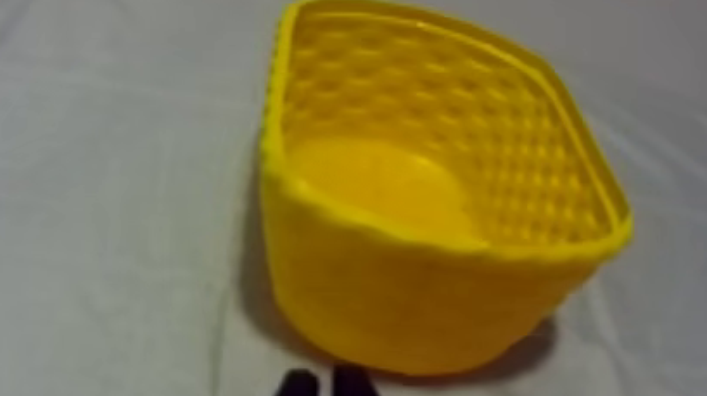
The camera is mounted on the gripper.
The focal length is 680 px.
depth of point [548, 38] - 26.7 inches
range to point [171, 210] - 15.0 inches
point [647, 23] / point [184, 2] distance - 18.9 inches
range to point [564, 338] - 15.0 inches
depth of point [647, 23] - 26.3 inches
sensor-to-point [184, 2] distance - 22.8 inches
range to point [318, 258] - 10.9 inches
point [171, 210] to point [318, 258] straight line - 5.5 inches
